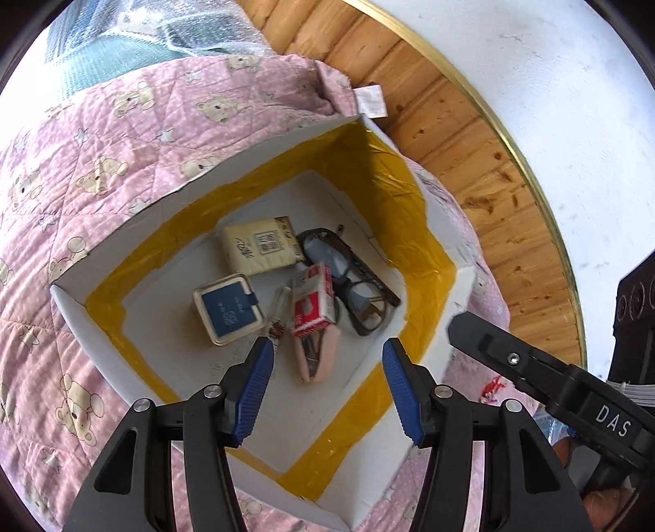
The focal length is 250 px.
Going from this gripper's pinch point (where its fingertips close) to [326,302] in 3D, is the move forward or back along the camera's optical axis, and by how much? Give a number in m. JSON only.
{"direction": "forward", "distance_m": 0.088}

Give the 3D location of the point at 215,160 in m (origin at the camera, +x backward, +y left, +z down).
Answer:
(-0.259, 0.134, -0.140)

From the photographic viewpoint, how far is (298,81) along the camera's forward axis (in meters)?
0.33

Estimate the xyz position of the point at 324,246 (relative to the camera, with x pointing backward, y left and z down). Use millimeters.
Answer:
(-291, 3, -35)

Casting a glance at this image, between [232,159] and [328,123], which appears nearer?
[232,159]

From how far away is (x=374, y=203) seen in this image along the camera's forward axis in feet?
1.01

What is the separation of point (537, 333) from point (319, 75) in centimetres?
79.6

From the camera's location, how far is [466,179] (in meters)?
0.39

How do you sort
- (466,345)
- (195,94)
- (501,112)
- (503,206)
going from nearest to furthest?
(466,345) < (195,94) < (501,112) < (503,206)

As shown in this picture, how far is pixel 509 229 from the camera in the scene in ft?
1.30

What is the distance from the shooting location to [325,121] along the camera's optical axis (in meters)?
0.20

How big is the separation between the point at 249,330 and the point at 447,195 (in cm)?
42.0

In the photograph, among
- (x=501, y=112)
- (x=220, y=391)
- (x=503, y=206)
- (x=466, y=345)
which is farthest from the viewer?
(x=503, y=206)

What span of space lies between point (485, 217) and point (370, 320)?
332 mm

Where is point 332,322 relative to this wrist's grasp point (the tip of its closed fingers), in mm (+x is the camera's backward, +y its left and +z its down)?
(-83, -5, 4)

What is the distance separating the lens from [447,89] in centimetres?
29.3

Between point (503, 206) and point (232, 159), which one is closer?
point (232, 159)

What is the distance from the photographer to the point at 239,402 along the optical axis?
2.92 inches

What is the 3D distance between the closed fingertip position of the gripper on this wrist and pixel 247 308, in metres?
0.09

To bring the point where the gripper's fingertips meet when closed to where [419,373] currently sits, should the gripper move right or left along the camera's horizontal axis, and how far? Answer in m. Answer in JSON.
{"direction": "right", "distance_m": 0.037}

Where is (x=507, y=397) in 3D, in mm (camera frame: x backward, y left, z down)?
(-467, -459, 307)

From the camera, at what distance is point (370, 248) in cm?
33.8

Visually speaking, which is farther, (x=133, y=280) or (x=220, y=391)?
(x=133, y=280)

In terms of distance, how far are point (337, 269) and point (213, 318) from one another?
0.499ft

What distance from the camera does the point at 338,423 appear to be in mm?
217

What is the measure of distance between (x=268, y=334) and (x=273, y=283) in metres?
0.06

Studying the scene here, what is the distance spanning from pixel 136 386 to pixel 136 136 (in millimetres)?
289
